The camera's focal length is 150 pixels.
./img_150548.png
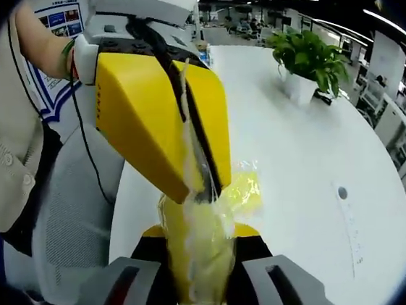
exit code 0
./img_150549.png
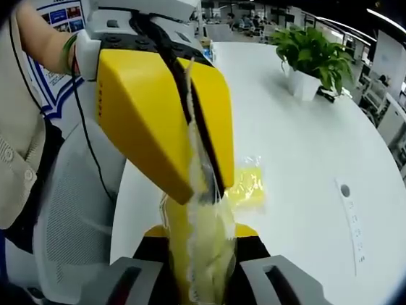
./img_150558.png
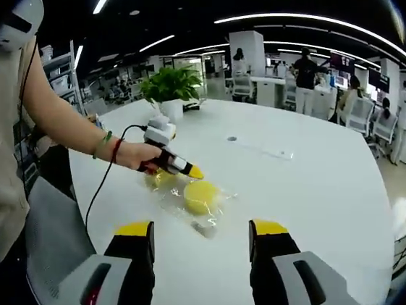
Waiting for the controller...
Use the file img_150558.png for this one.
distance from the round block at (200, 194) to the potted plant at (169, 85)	65.0 centimetres.
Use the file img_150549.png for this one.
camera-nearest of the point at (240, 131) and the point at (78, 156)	The point at (78, 156).
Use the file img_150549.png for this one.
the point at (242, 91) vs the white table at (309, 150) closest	The white table at (309, 150).
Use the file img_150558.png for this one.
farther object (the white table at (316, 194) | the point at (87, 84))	The point at (87, 84).
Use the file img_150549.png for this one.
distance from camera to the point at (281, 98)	53.9 centimetres.
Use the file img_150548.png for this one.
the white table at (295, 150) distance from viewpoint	38.5 centimetres.
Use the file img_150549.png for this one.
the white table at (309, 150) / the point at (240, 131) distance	21.8 centimetres.
